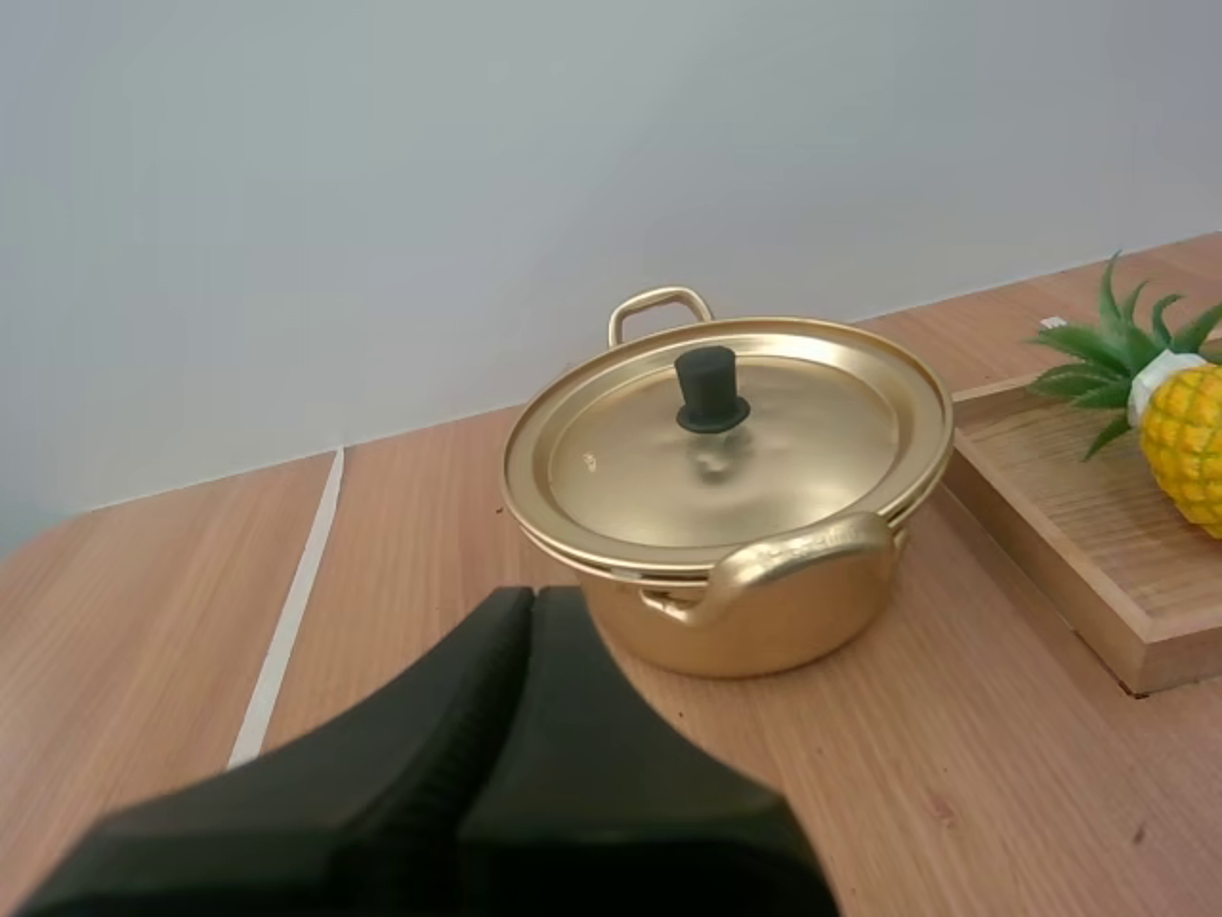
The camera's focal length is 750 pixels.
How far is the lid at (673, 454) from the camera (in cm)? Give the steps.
True span ≈ 17.0 cm
Edge pixels: (507, 502), (936, 379)
Span in the image = sqrt((936 - 507)^2 + (502 - 379)^2) = 446 px
Distance = focal length * true span / span in the image = 750 * 17.0 / 446 = 28.6 cm
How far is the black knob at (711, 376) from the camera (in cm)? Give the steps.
True span ≈ 3.2 cm
Edge pixels: (709, 346), (715, 432)
Span in the image = sqrt((715 - 709)^2 + (432 - 346)^2) = 86 px
Distance = focal length * true span / span in the image = 750 * 3.2 / 86 = 27.9 cm
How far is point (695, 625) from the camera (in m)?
0.234
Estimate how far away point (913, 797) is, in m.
0.227
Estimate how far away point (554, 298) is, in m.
0.470
